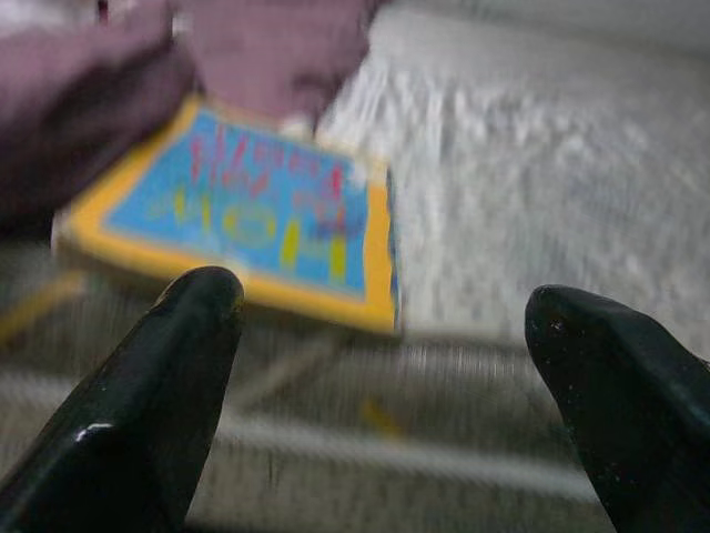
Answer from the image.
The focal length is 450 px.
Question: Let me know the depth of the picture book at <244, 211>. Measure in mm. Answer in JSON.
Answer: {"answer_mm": 258}

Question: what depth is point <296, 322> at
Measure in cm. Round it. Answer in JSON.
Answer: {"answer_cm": 22}

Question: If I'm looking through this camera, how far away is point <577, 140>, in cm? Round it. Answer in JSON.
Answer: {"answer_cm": 54}

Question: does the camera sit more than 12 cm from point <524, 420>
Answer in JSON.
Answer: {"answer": true}

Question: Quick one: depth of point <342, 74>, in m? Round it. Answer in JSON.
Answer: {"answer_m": 0.56}

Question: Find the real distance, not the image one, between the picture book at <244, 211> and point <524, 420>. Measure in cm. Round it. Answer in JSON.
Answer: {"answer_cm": 19}

